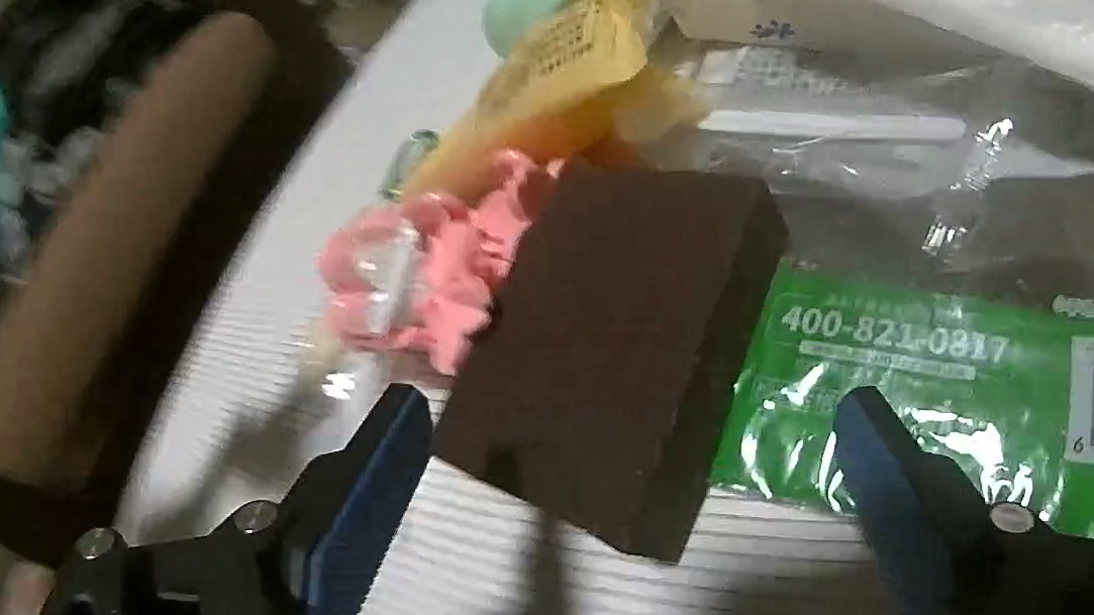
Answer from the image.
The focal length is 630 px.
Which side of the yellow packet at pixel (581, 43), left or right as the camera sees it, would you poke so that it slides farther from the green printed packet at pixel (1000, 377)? right
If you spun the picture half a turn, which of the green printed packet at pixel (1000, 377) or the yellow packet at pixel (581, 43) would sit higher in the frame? the green printed packet
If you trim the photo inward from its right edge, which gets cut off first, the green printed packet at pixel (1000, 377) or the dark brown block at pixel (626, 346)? the green printed packet
